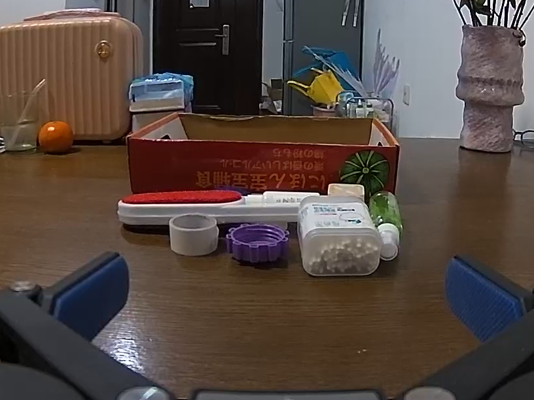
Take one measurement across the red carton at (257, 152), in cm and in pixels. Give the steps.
Physical span ≈ 32.7 cm
Endpoints: (127, 152), (399, 152)
Span in pixels = 399 − 127 = 272 px
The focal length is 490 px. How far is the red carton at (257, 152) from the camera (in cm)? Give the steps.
Distance = focal length × physical span / span in pixels = 490 × 32.7 / 272 = 58.9 cm
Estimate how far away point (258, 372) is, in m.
0.261
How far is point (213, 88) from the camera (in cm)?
518.8
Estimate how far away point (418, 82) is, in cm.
208.5
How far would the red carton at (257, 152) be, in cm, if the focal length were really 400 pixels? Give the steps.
Distance = focal length × physical span / span in pixels = 400 × 32.7 / 272 = 48.1 cm
